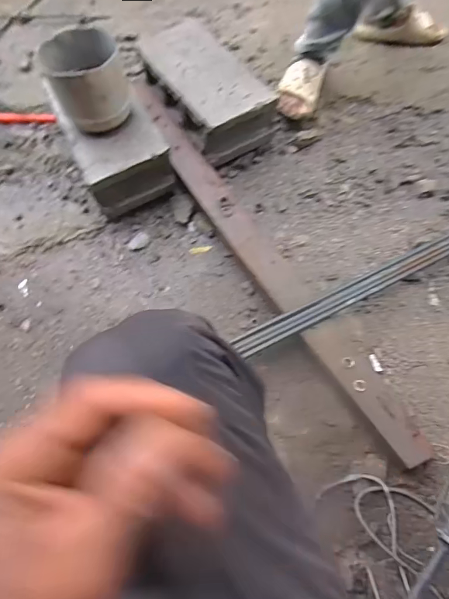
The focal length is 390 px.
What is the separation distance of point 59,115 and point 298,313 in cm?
67.1

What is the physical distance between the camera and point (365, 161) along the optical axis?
3.236ft

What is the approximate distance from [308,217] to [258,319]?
0.289 meters

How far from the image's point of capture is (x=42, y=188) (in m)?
0.987

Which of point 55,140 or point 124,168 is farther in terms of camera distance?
point 55,140

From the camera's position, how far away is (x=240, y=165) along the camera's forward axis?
98.4cm

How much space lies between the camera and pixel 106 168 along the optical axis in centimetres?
84.3

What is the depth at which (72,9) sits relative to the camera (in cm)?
123.4

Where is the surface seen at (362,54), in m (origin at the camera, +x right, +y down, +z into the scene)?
(0.390, -0.689, 1.105)

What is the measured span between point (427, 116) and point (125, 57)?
33.66 inches

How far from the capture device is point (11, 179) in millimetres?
983

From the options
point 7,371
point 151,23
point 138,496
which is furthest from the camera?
point 151,23

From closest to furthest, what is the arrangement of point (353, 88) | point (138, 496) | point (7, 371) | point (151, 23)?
point (138, 496)
point (7, 371)
point (353, 88)
point (151, 23)

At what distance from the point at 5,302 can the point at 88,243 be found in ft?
0.728

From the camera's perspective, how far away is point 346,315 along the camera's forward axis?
83.3cm

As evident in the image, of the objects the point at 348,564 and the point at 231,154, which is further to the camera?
the point at 231,154

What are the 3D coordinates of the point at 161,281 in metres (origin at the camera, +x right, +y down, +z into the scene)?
(-0.145, -0.041, 0.896)

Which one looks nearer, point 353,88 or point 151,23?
point 353,88

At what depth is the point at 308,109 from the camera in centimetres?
98.8

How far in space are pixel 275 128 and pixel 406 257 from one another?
457 millimetres

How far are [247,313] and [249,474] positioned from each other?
572 mm

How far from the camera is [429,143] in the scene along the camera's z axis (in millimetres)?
1000

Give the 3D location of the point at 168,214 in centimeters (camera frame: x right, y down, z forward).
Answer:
(-13.6, -20.6, 94.9)
